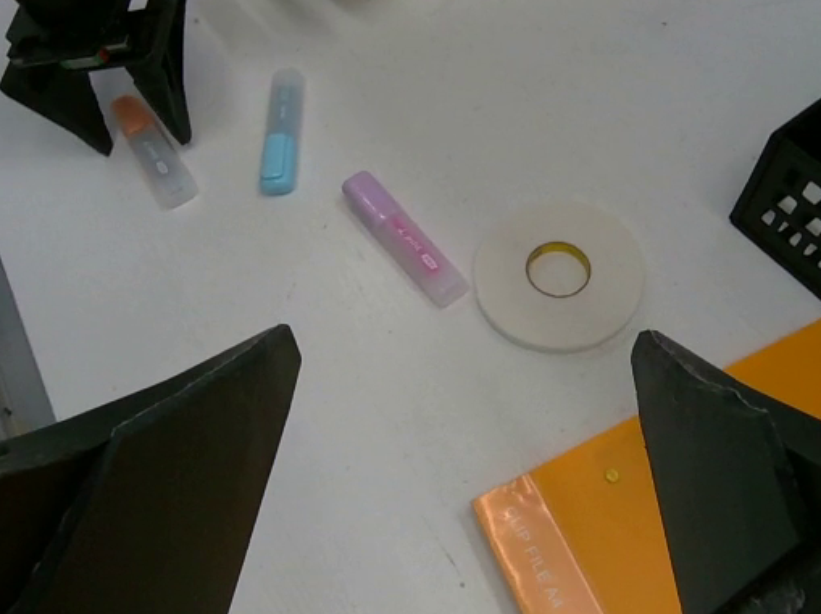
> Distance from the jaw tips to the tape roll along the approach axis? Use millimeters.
180 mm.
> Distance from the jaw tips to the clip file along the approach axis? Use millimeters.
17 mm.
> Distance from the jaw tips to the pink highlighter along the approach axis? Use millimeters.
199 mm.
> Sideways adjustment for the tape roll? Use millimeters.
Right: 49 mm.
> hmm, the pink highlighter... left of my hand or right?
Left.
